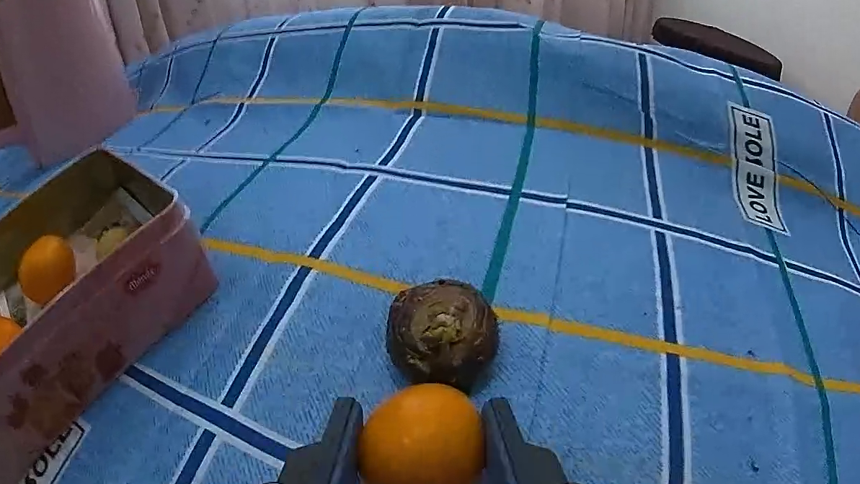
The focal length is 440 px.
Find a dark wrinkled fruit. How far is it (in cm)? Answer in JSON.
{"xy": [442, 328], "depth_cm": 13.9}
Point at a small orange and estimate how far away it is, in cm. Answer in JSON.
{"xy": [422, 446], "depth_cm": 10.3}
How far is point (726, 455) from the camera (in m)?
0.12
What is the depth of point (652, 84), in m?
0.24
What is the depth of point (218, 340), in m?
0.17
